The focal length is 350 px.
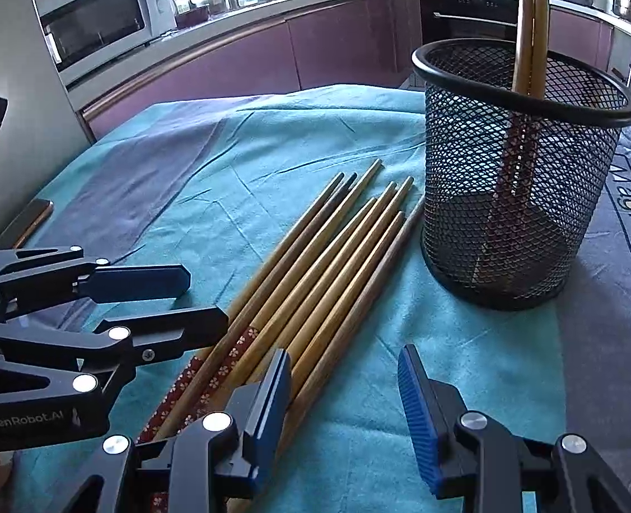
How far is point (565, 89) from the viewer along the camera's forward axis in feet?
0.37

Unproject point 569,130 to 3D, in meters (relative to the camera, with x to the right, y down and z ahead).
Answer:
(0.072, -0.038, 0.075)

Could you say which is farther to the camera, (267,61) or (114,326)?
(267,61)

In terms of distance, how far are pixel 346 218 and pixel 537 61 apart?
5.21 inches

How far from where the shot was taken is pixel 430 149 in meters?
0.12

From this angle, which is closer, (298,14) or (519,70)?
(519,70)

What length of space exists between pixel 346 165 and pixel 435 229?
0.348ft

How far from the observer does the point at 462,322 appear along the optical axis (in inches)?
5.38

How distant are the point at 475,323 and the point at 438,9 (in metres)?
2.37

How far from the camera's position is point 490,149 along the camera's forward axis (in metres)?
0.10

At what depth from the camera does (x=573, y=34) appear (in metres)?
1.31

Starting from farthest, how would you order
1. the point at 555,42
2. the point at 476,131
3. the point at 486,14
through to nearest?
1. the point at 486,14
2. the point at 555,42
3. the point at 476,131

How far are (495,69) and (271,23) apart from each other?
99.7 cm

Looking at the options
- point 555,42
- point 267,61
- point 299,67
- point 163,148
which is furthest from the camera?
point 555,42

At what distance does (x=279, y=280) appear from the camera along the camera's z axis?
16.9cm

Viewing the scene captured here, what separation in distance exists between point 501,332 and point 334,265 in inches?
3.32

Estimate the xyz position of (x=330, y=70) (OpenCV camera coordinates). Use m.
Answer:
(0.049, -0.753, 1.250)

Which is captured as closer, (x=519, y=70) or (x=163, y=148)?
(x=519, y=70)

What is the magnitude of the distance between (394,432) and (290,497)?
0.04 m

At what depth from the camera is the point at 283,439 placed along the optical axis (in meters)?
0.12

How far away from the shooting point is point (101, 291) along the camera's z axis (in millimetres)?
146

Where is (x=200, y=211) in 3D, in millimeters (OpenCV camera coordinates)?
(-80, -31, 229)

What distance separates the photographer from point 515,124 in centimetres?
8.2
